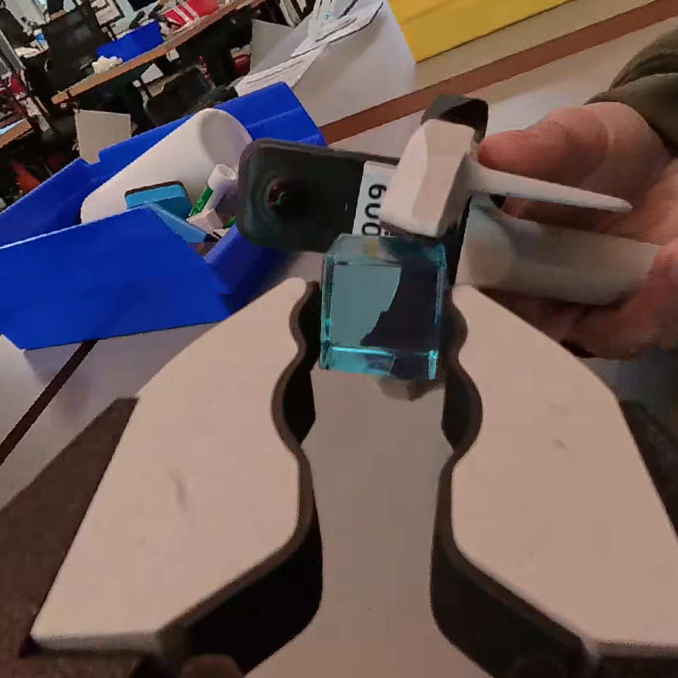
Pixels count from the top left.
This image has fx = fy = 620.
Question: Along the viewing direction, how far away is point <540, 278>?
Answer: 7.8 in.

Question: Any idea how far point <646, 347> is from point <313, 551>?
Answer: 6.5 in.

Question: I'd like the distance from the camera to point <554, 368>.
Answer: 3.8 in.

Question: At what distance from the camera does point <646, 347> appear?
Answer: 7.9 in.

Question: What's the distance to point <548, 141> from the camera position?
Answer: 7.7 in.

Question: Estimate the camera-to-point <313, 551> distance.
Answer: 3.0 in.

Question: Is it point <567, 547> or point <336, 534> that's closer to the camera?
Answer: Point <567, 547>.

